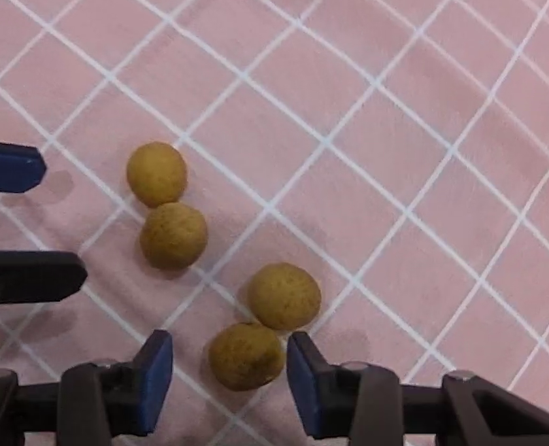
the spot at pixel column 11, row 267 distance to camera - 11.7 centimetres
depth reading for the spot at pixel column 43, row 412 - 8.2 centimetres
camera-to-spot at pixel column 131, row 157 distance - 18.8 centimetres
estimated 3D distance, the spot at pixel column 43, row 412 to the spot at pixel column 11, row 267 - 5.0 centimetres
the spot at pixel column 436, row 162 depth - 21.2 centimetres
the spot at pixel column 229, row 315 depth from viewpoint - 19.5 centimetres
